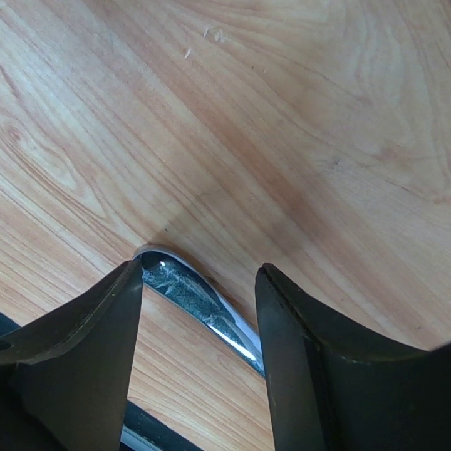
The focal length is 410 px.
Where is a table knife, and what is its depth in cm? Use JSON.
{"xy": [216, 314], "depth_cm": 16.4}
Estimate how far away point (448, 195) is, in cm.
14.1
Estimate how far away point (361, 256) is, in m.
0.154
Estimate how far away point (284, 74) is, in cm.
12.7
